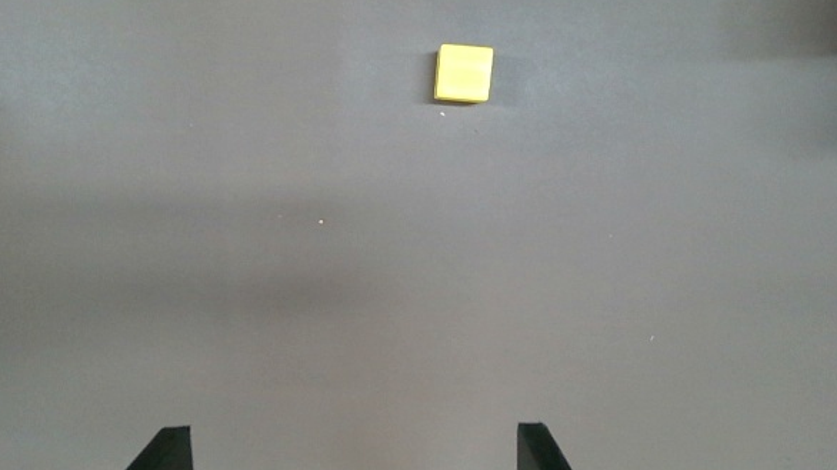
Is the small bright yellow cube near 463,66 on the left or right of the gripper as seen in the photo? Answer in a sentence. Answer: Measured against the claw, the small bright yellow cube near 463,66 lies right.
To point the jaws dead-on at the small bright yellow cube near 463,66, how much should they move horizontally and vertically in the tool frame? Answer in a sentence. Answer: Aligning the claw with the small bright yellow cube near 463,66 in the end effector's frame takes 8.1 cm right and 17.4 cm up.
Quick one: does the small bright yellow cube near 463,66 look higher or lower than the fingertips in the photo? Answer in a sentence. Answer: The small bright yellow cube near 463,66 is higher in the photo.
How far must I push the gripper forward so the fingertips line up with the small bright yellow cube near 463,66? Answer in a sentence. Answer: In the gripper's forward direction, the gap from the tips to the small bright yellow cube near 463,66 measures 37.4 cm.
